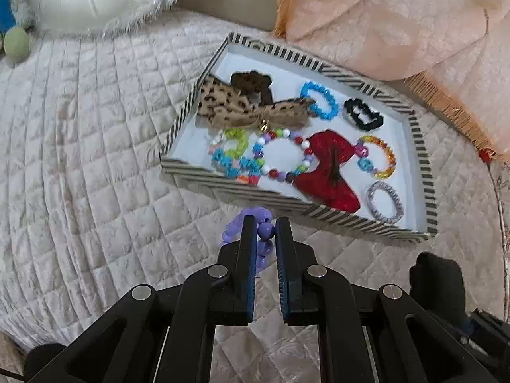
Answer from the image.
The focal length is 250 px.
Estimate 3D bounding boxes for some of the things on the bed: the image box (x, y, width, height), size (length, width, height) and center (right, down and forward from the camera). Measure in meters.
- striped white box: [160, 33, 277, 208]; [0.355, 0.245, 0.036]; [0.088, -0.078, 0.290] m

